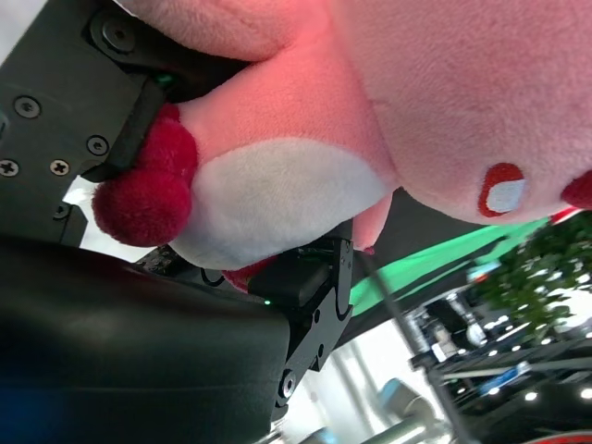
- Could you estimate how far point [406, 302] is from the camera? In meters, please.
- 1.15m
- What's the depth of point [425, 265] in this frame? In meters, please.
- 0.83m
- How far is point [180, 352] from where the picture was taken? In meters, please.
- 0.06m
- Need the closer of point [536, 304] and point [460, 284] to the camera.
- point [460, 284]
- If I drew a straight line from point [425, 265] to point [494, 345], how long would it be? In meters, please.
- 3.71m
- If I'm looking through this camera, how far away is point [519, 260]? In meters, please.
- 3.75m
